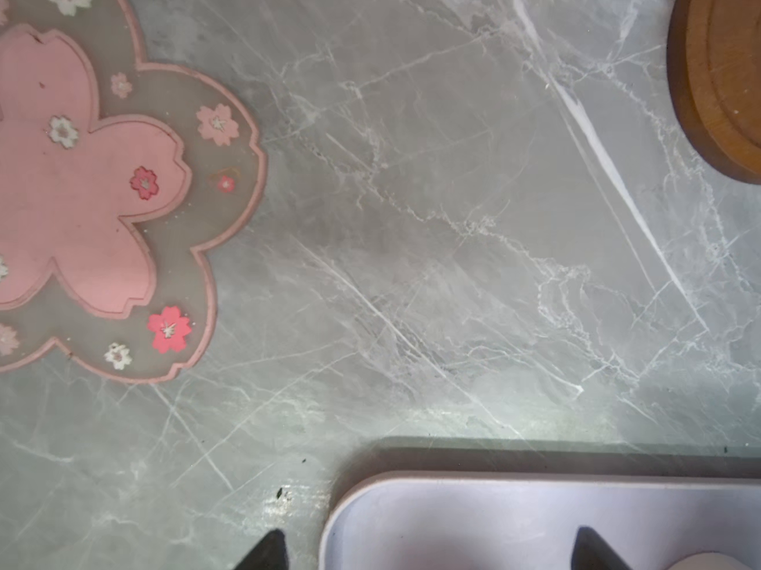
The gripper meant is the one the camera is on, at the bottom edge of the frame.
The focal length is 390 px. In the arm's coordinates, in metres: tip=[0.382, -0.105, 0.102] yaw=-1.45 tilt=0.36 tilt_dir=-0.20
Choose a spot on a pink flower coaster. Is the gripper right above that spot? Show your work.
Pink flower coaster: at (64, 199)
Spot straight below the gripper: (404, 421)
Offset right in the image ~ -0.132 m
Offset up in the image ~ 0.091 m
Image right, in the arm's axes = (cos(yaw), sin(yaw)) = (cos(-1.45), sin(-1.45)) = (0.121, -0.993)
Image up, in the arm's axes = (-sin(yaw), cos(yaw)) = (0.993, 0.121)
Move = offset right * image right + offset up * image up = -0.132 * (0.121, -0.993) + 0.091 * (0.993, 0.121) = (0.074, 0.142) m
Target = tip + move = (0.382, -0.105) + (0.074, 0.142) = (0.456, 0.037) m
Length of the move = sqrt(0.074**2 + 0.142**2) = 0.160 m
Lined up (within 0.02 m)? 0.160 >= 0.02, so no
